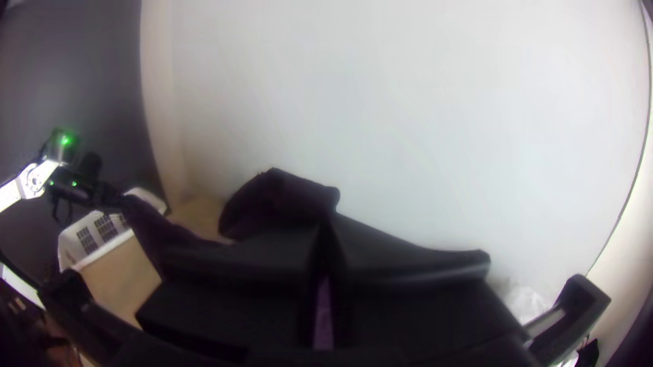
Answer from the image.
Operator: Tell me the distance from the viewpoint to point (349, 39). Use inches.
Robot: 19.5 in
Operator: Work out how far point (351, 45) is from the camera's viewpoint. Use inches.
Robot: 19.7 in
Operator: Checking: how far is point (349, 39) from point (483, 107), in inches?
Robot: 13.4 in
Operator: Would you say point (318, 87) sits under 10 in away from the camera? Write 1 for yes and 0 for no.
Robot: 0
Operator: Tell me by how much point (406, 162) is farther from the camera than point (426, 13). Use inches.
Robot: 5.9 in
